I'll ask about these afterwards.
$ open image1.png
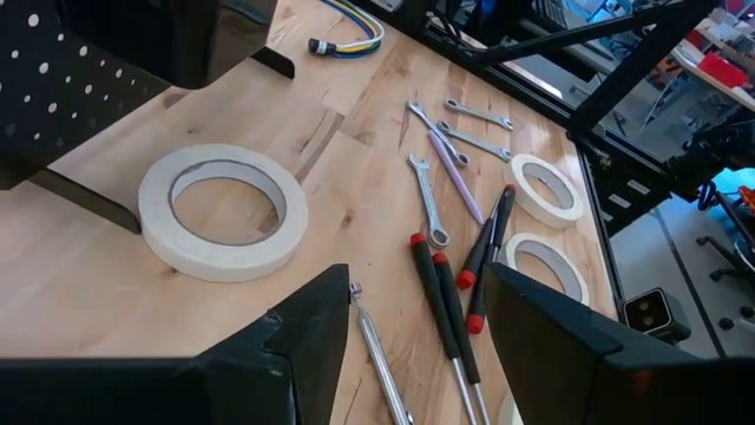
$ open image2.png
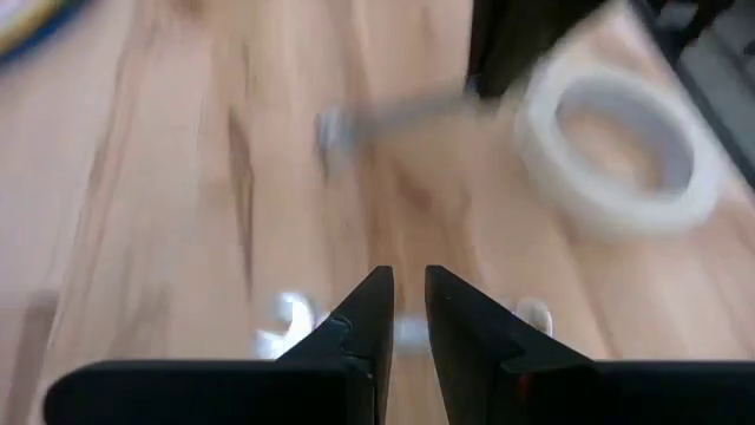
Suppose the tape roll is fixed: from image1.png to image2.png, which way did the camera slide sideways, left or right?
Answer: Left.
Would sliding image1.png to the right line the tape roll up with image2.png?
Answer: Yes.
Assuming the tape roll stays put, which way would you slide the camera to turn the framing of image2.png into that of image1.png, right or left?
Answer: Right.
